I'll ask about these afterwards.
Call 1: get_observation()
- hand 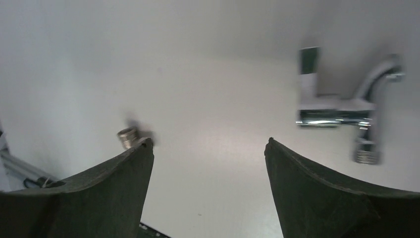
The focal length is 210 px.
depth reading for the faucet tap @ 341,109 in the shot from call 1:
16.4 cm
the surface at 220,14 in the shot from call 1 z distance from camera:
19.9 cm
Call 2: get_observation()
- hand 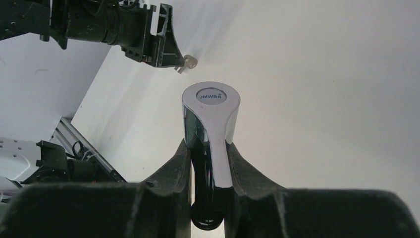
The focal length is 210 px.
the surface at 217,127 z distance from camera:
9.6 cm
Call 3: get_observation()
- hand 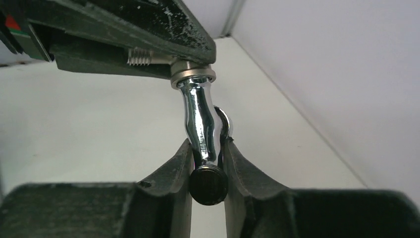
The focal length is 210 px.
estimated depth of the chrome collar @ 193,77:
11.5 cm
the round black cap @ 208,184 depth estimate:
10.4 cm
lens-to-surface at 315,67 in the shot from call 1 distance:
17.3 cm
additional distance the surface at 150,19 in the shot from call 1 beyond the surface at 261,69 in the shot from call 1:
4.1 cm
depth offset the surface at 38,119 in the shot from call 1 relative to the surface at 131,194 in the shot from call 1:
32.6 cm
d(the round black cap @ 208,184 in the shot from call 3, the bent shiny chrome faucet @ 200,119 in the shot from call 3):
3.4 cm
